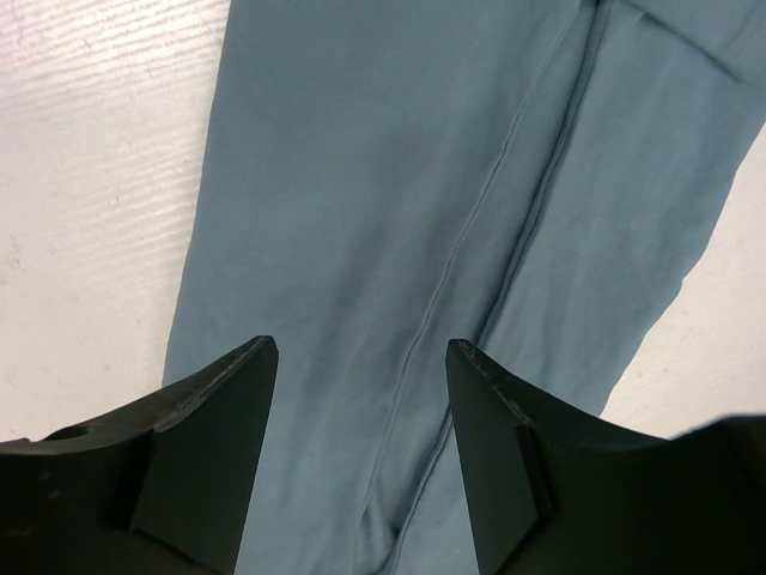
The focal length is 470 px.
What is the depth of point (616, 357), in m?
0.272
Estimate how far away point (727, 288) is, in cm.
27.4
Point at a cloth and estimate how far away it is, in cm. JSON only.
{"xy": [500, 174], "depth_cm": 22.1}
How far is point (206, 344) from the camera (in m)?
0.233
